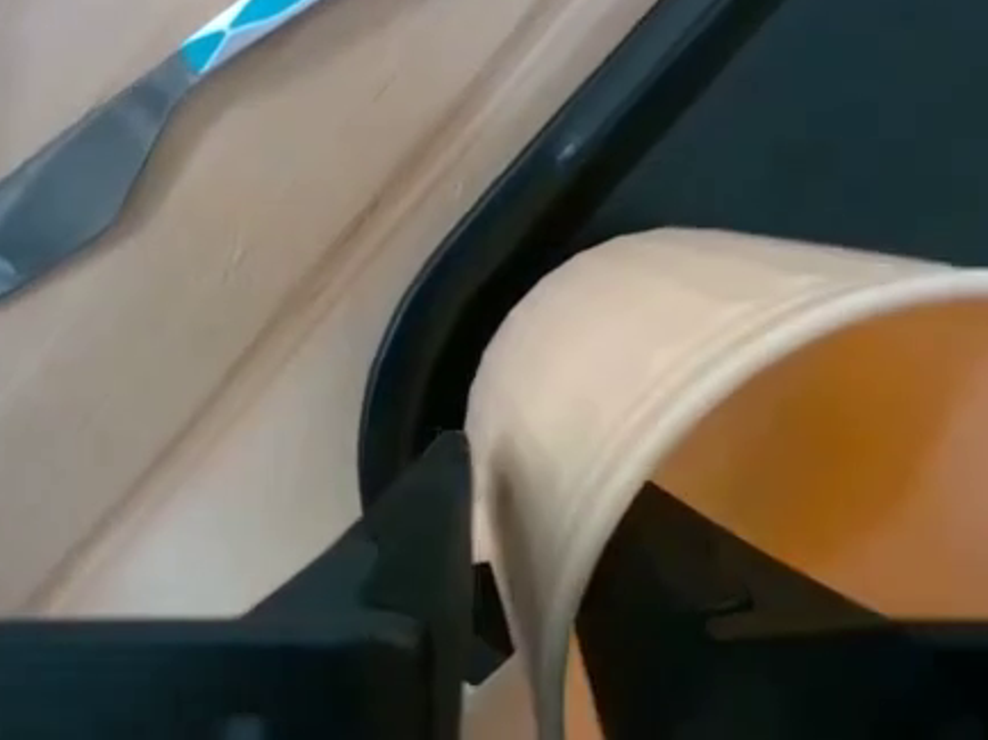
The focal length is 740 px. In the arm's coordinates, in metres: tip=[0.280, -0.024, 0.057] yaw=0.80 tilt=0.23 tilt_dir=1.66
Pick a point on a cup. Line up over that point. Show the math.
Cup: at (900, 410)
Where the gripper would land: (516, 466)
Offset right in the image ~ 0.073 m
Offset up in the image ~ 0.002 m
Image right, in the arm's axes = (cos(yaw), sin(yaw)) = (cos(0.80), sin(0.80)) = (0.697, 0.717)
Image up, in the arm's axes = (-sin(yaw), cos(yaw)) = (-0.717, 0.697)
Move = offset right * image right + offset up * image up = 0.073 * (0.697, 0.717) + 0.002 * (-0.717, 0.697) = (0.049, 0.054) m
New position = tip + move = (0.280, -0.024) + (0.049, 0.054) = (0.329, 0.030) m
Distance to move = sqrt(0.049**2 + 0.054**2) = 0.073 m
Lined up to begin with (within 0.02 m)? 0.073 >= 0.02, so no
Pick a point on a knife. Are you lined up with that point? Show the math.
Knife: at (48, 208)
Where the gripper would land: (516, 466)
Offset right in the image ~ -0.084 m
Offset up in the image ~ 0.039 m
Image right, in the arm's axes = (cos(yaw), sin(yaw)) = (cos(0.80), sin(0.80)) = (0.697, 0.717)
Image up, in the arm's axes = (-sin(yaw), cos(yaw)) = (-0.717, 0.697)
Move = offset right * image right + offset up * image up = -0.084 * (0.697, 0.717) + 0.039 * (-0.717, 0.697) = (-0.087, -0.033) m
New position = tip + move = (0.280, -0.024) + (-0.087, -0.033) = (0.193, -0.057) m
Distance to move = sqrt((-0.087)**2 + (-0.033)**2) = 0.093 m
Lined up (within 0.02 m)? 0.093 >= 0.02, so no
